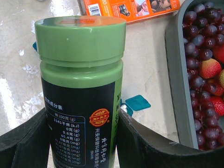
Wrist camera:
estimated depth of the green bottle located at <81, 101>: 0.095 meters
